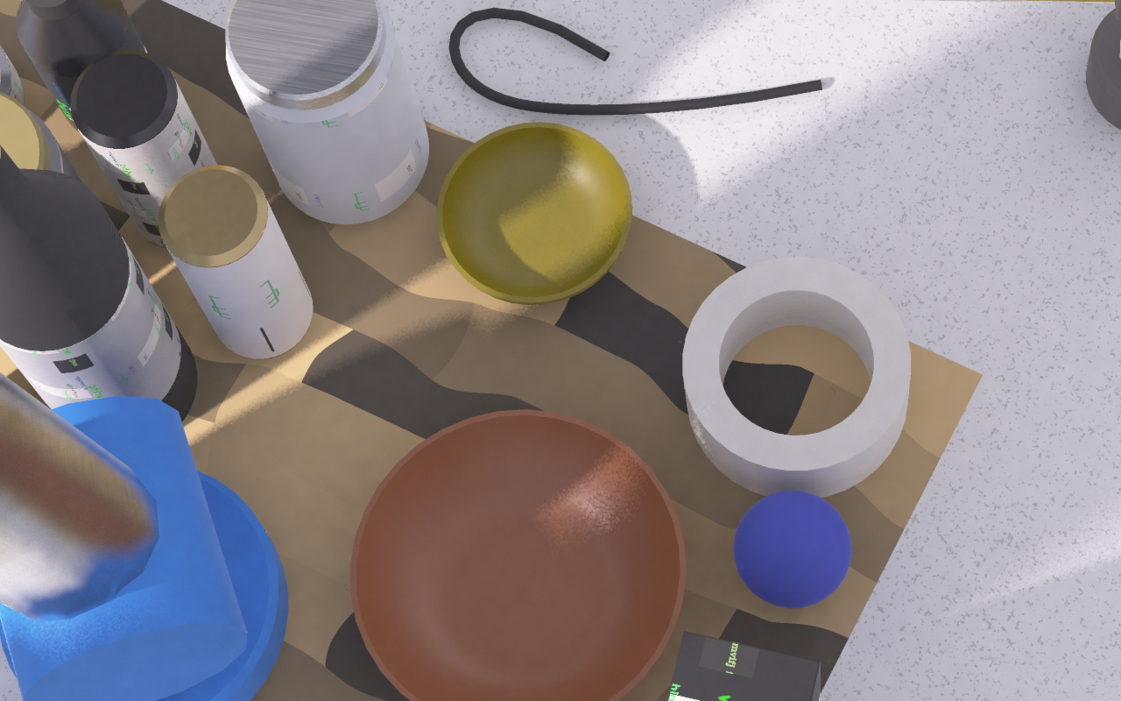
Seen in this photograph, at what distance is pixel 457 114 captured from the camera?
1.45 m

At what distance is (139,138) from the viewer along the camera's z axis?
1.32 meters

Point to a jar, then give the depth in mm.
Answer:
[329,103], 1305 mm

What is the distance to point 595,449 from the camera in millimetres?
1349

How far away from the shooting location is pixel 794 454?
51.92 inches

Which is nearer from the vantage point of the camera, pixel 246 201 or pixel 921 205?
pixel 246 201

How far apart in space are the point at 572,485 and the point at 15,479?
35.4 cm

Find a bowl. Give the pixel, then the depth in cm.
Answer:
(518, 563), 135.8 cm

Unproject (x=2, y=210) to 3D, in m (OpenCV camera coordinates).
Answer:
(-0.240, -0.060, 1.172)

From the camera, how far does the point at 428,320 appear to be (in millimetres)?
1412

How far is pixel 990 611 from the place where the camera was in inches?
52.46

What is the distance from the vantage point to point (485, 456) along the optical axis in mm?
1362

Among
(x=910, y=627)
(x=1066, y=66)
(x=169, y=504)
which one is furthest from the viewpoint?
(x=1066, y=66)

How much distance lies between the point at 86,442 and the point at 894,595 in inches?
16.18

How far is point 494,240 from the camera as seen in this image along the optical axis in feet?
4.66

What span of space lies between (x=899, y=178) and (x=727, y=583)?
0.24m

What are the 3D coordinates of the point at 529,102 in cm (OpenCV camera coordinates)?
(-1.7, -13.2, 144.5)

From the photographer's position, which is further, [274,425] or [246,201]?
[274,425]

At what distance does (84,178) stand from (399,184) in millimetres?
178
